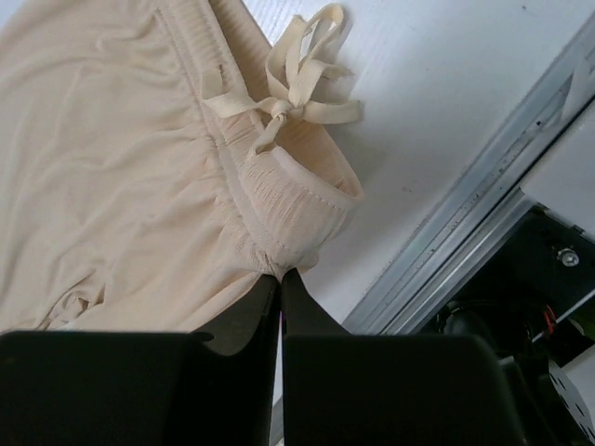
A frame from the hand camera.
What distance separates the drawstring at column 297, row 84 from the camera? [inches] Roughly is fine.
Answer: Around 9 inches
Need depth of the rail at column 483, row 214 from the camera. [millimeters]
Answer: Around 265 millimeters
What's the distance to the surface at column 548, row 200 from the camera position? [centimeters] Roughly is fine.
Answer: Around 24 centimeters
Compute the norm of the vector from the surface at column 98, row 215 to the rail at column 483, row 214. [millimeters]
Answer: Around 328 millimeters
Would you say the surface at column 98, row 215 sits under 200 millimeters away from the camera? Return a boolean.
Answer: False
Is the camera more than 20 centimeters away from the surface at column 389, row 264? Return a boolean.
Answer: True
